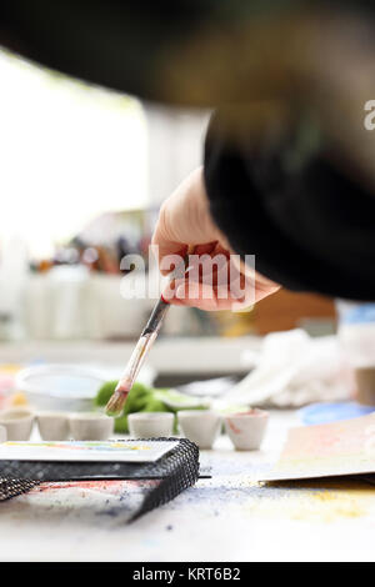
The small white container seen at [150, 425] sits 90.9 centimeters from the camera.
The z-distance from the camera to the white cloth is 119.3 centimeters.
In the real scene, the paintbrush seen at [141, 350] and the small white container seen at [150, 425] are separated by 11.8 centimeters, point to point.
